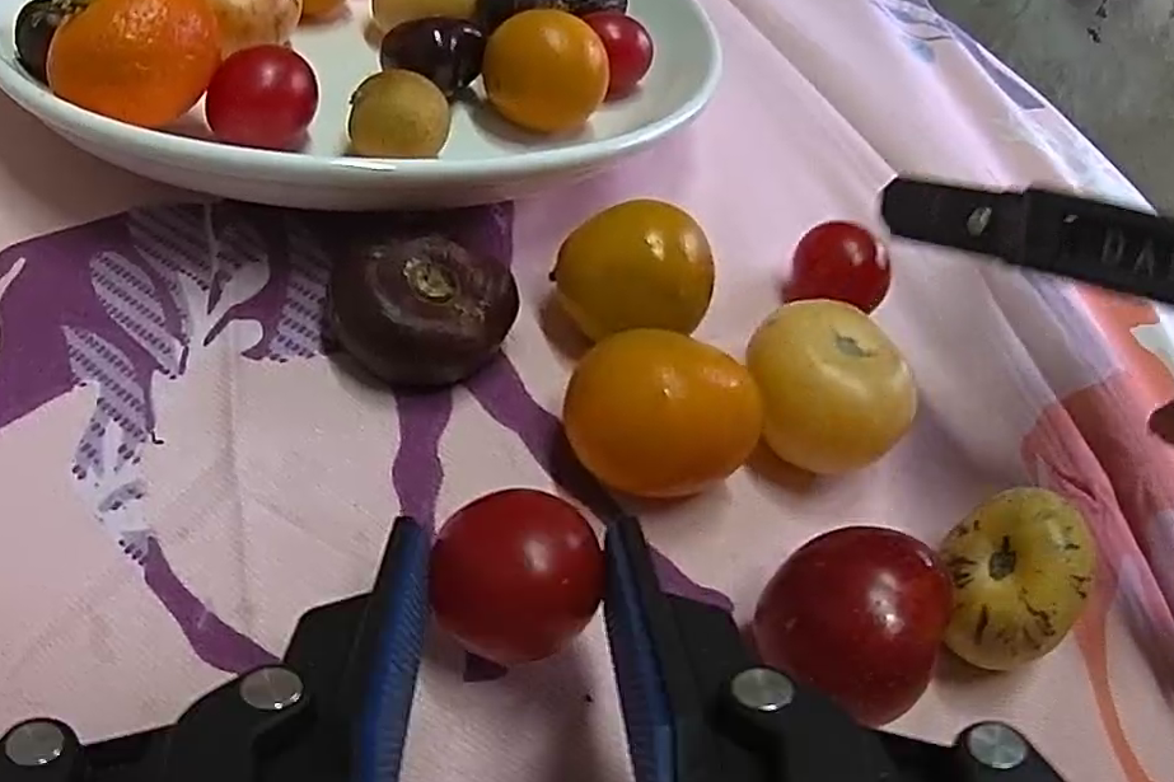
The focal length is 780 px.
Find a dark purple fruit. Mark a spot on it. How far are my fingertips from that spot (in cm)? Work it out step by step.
Where the fingertips would meet: at (511, 554), depth ≈ 13.1 cm
Dark purple fruit: at (424, 307), depth ≈ 16.4 cm
Ahead = object depth − fingertip depth = 16.4 − 13.1 = 3.3 cm
Right of the fingertips ≈ -1.8 cm
Down from the fingertips ≈ -4.4 cm
Total distance = √(ahead² + right² + down²) = √(3.3² + (-1.8)² + (-4.4)²) = 5.8 cm
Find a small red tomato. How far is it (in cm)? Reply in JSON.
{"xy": [519, 574], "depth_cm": 11.3}
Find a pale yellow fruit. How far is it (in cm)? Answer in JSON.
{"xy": [833, 383], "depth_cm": 15.8}
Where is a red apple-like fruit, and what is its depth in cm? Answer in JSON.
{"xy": [852, 621], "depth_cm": 11.8}
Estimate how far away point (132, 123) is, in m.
0.169
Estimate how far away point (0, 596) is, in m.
0.118
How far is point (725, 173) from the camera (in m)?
0.260
